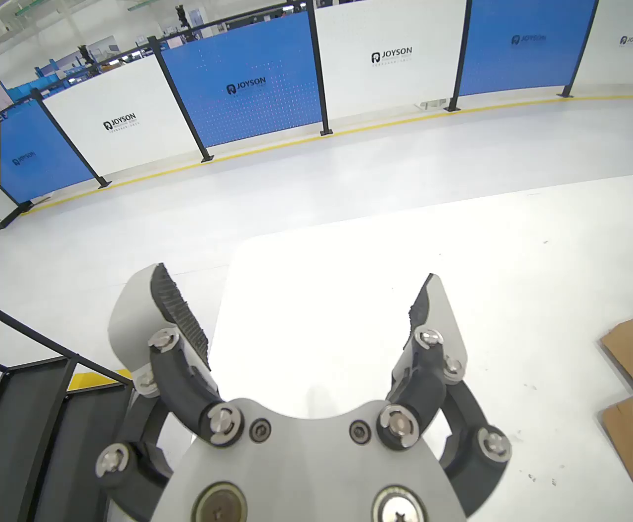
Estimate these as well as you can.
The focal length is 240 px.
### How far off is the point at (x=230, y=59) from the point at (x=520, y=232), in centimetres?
266.9cm.

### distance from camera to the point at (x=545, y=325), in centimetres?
28.5cm.

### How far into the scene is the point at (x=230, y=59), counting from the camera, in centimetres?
202.7cm.

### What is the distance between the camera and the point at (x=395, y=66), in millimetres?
2226mm.

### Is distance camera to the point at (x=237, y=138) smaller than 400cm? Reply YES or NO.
YES.

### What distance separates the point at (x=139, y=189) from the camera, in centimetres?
251.2cm.

